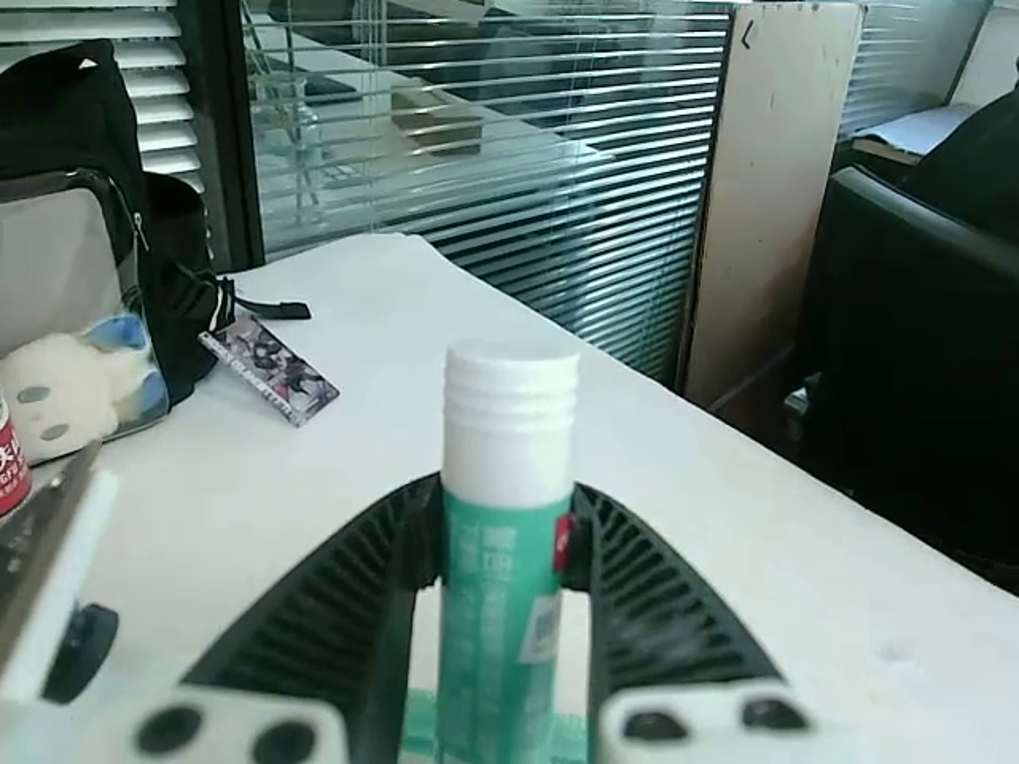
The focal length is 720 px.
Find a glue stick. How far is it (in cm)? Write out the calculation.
Pixel: (507, 527)
Edge pixels: (443, 551), (562, 557)
Size in pixels = √((562 − 443)² + (557 − 551)²) = 119 px
Actual size ≈ 2.1 cm
Distance = focal length × actual size ÷ size in pixels = 720 × 2.1 ÷ 119 = 12.7 cm
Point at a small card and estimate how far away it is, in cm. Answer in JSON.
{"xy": [268, 366], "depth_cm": 51.1}
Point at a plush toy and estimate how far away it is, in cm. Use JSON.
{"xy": [72, 390], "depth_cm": 43.5}
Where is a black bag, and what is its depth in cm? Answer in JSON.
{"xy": [96, 177], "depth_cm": 41.9}
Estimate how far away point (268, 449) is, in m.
0.476
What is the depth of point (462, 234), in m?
0.980
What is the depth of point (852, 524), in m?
0.474
